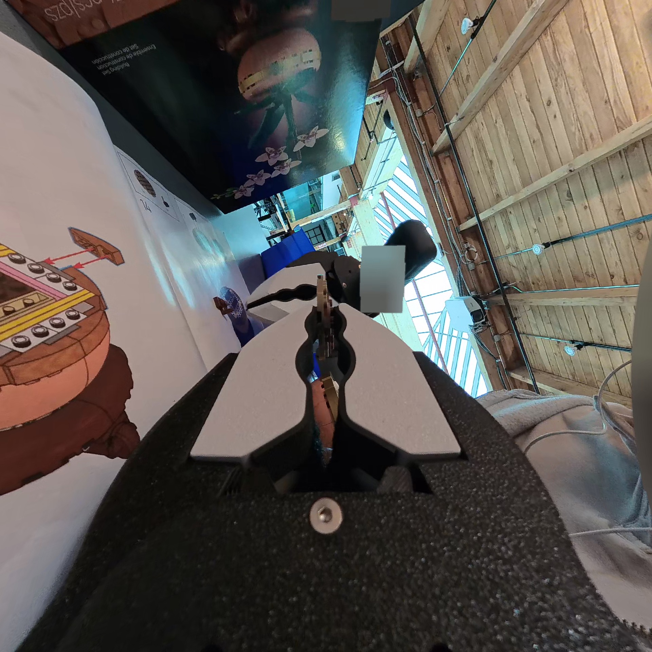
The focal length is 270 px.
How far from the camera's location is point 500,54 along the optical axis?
257.2 cm

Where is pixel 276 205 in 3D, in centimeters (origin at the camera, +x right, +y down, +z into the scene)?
(-70.9, -171.1, 390.0)

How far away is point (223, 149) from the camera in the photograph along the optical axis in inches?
9.85

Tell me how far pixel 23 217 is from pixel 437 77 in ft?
17.847

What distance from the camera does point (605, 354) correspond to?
2.952 m

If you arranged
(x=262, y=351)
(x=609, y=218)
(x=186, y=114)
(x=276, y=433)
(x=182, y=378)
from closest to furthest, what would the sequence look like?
(x=276, y=433) → (x=262, y=351) → (x=182, y=378) → (x=186, y=114) → (x=609, y=218)

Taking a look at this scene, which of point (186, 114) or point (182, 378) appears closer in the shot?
point (182, 378)

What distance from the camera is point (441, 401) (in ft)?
0.250

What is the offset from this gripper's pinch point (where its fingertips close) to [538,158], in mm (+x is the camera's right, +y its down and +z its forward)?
(2263, -1770, 2766)

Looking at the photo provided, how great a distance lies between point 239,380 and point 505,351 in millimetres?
5101

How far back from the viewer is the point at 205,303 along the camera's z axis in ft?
0.644

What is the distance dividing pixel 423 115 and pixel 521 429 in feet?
17.492

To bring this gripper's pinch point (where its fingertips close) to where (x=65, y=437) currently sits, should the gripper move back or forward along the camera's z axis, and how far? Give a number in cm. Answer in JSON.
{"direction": "back", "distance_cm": 7.3}

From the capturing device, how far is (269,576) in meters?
0.043

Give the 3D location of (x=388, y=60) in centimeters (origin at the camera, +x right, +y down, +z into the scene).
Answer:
(93.4, -395.8, 408.0)

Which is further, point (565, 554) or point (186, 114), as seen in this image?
point (186, 114)

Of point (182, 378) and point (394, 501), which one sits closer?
point (394, 501)

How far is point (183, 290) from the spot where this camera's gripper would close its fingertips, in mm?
93

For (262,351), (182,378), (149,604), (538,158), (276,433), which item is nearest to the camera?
(149,604)

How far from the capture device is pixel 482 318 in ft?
12.484

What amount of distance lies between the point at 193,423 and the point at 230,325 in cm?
16.5

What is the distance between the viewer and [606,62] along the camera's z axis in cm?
209.9

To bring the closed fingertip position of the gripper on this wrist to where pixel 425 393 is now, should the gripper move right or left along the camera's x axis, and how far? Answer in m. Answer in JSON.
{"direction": "right", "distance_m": 0.029}

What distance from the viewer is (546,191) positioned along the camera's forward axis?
9.637 feet

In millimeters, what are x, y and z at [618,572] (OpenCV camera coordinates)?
(195, 164, 182)

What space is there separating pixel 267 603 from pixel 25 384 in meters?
0.075

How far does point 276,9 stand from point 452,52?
495.5 cm
